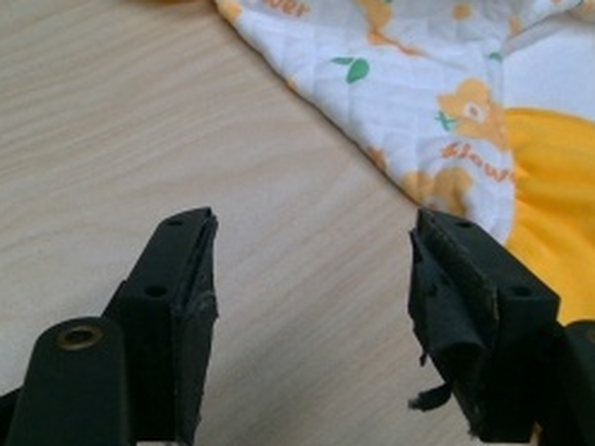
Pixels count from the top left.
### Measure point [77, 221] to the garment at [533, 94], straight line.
6.5 inches.

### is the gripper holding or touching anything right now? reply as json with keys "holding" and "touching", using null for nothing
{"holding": null, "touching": null}

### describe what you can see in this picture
a black two-jawed gripper is open over a pale surface with a wood grain pattern. at the upper right there's some bunched fabric, partly white with a flower print and partly plain. the right jaw has a torn, ragged bit hanging off its inner side.

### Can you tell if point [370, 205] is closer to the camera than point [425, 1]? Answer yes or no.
Yes.

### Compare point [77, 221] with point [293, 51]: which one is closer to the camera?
Point [77, 221].

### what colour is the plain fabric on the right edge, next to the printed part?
it's a bright yellow-orange.

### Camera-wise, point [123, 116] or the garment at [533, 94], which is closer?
Point [123, 116].

